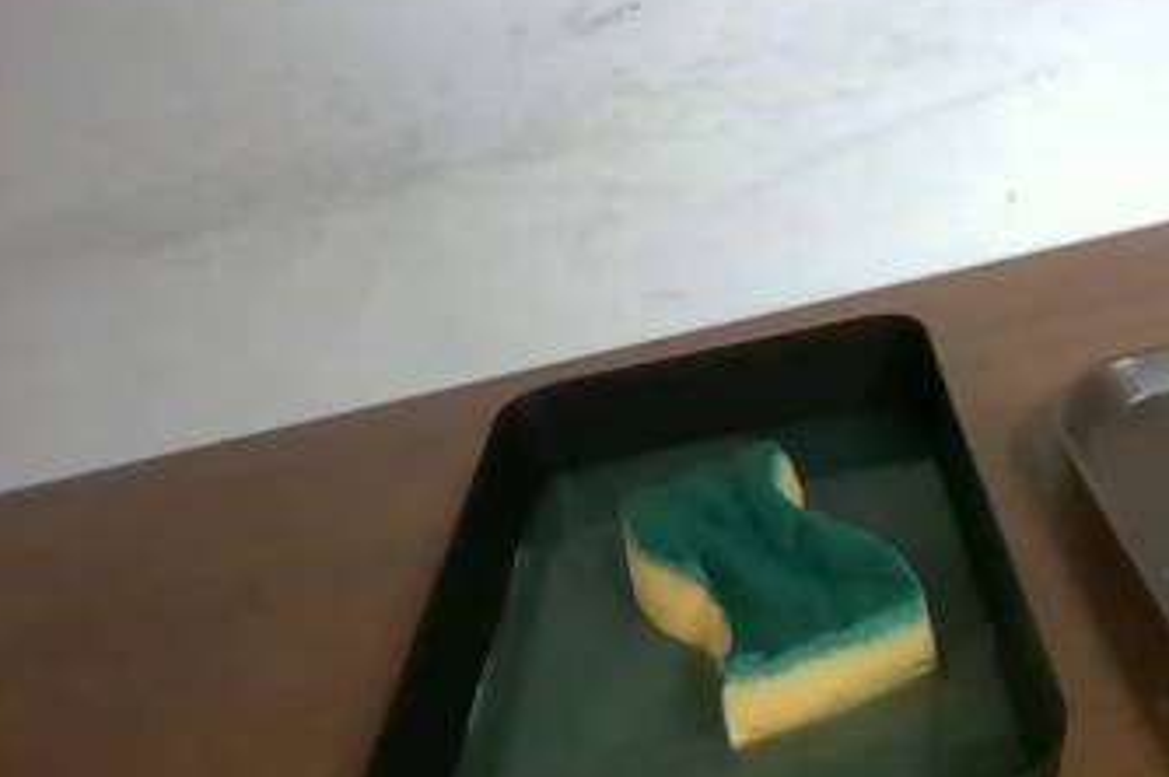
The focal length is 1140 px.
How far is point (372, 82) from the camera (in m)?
0.559
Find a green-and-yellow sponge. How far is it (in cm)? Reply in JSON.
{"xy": [768, 586], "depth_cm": 35.8}
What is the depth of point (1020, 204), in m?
0.600
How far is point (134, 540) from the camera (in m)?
0.570
